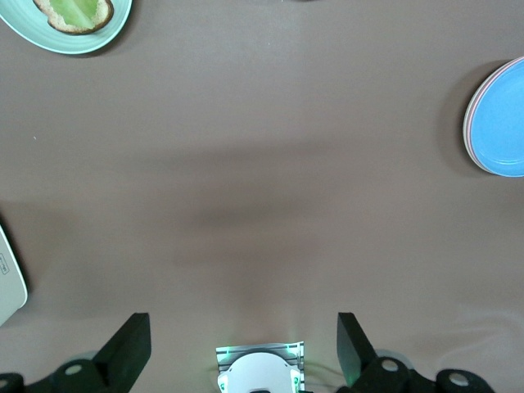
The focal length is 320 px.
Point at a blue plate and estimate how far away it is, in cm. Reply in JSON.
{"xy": [495, 133], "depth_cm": 54.5}
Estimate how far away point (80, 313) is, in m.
0.64
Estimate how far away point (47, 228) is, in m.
0.57
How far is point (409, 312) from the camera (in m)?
0.69
